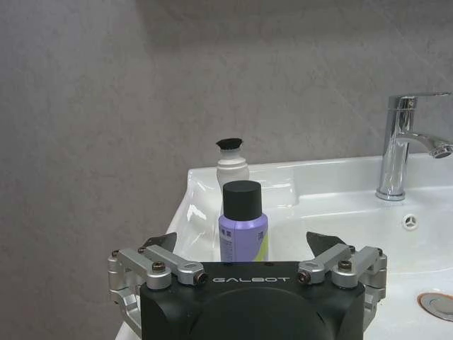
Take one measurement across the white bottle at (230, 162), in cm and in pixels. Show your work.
Actual span ≈ 3.6 cm
Edge pixels: (217, 165), (245, 159)
Span in the image = √((245 − 217)² + (165 − 159)²) = 29 px
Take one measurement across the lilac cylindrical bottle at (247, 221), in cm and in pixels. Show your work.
Actual span ≈ 4.2 cm
Edge pixels: (219, 221), (267, 221)
Span in the image = 267 − 219 = 48 px
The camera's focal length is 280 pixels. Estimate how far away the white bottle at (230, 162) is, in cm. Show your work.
Distance = focal length × actual span / span in the image = 280 × 3.6 / 29 = 34.8 cm
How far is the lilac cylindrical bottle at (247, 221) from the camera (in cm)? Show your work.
Distance = focal length × actual span / span in the image = 280 × 4.2 / 48 = 24.5 cm
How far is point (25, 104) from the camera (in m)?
0.554
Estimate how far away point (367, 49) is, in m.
0.538
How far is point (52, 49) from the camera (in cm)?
53.3
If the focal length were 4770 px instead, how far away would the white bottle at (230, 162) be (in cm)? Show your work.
Distance = focal length × actual span / span in the image = 4770 × 3.6 / 29 = 592.1 cm
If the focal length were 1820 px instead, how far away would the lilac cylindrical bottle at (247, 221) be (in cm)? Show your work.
Distance = focal length × actual span / span in the image = 1820 × 4.2 / 48 = 159.2 cm
